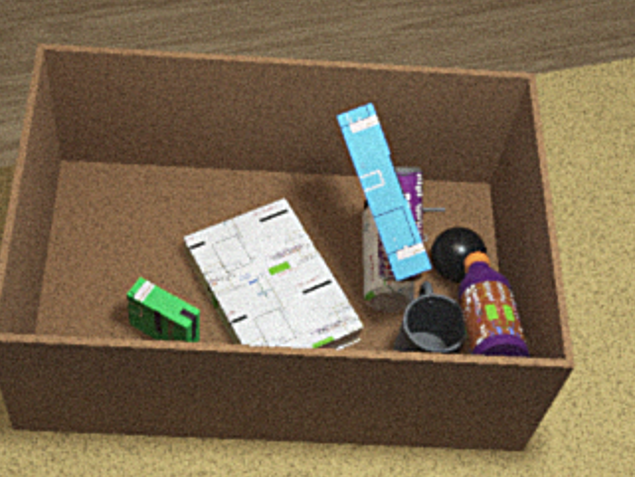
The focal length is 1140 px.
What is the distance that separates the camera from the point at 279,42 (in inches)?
99.55

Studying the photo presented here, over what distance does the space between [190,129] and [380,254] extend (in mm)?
308

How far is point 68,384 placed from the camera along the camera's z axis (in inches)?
47.82

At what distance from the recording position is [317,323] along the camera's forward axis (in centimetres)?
138.6

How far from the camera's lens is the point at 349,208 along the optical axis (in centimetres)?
152.8

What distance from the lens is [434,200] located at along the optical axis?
1548 millimetres

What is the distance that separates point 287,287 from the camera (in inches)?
55.53

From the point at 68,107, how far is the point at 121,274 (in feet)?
0.724

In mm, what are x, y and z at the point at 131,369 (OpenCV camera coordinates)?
(-194, 136, 1183)

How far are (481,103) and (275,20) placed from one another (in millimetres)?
1213

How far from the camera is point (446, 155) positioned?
1.520m

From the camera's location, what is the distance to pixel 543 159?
4.348ft

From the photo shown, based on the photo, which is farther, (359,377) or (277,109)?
(277,109)

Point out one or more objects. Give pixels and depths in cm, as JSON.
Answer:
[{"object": "book", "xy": [272, 282], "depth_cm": 141.3}, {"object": "ball", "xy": [455, 252], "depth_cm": 142.5}, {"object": "mug", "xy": [432, 325], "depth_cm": 141.2}, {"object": "box", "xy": [384, 192], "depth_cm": 130.6}]

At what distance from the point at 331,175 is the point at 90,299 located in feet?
1.219

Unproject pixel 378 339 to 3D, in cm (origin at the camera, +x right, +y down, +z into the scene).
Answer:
(7.6, 12.6, 142.2)
